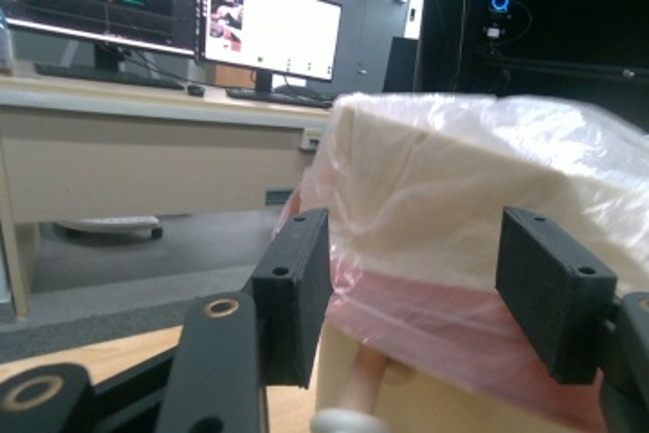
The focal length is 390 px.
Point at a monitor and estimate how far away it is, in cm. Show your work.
Position in the image: (273, 36)
Opposite edges: (201, 46), (336, 46)
Span in pixels = 336 - 201 = 135 px
Actual span ≈ 59.3 cm
Depth = focal length * actual span / span in pixels = 390 * 59.3 / 135 = 171.3 cm
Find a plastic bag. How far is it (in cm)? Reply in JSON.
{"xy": [429, 159], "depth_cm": 14.4}
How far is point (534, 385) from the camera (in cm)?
9.3
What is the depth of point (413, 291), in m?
0.131
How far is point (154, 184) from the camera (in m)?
1.322
